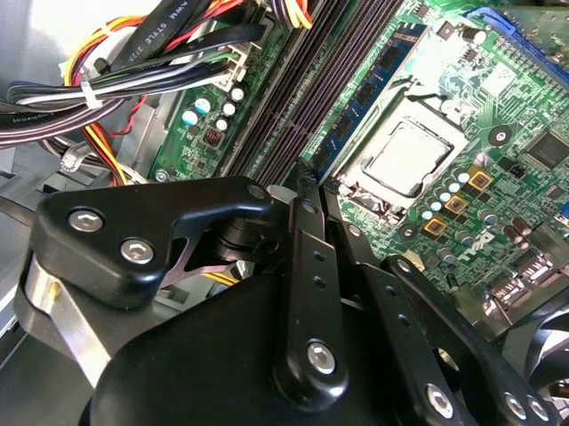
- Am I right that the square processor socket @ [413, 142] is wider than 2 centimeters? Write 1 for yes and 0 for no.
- 1
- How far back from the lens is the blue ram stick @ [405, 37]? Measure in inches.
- Looks like 6 inches.
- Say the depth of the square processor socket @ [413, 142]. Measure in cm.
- It's roughly 19 centimeters from the lens.
